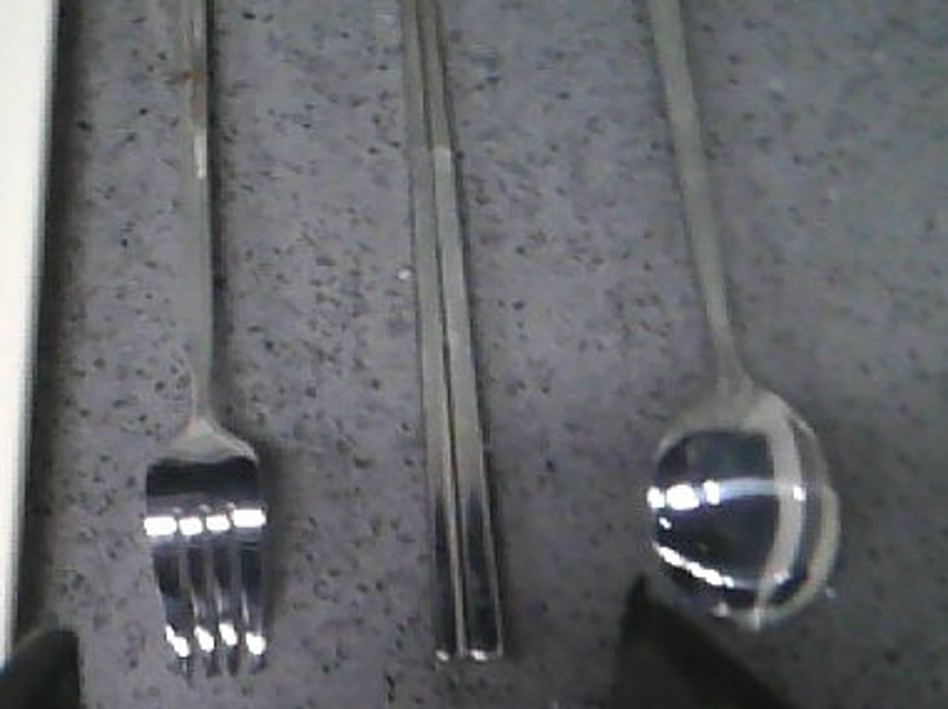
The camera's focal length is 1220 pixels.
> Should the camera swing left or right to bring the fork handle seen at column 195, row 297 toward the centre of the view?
Left
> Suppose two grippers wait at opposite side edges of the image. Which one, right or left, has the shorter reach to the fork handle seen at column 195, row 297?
Left
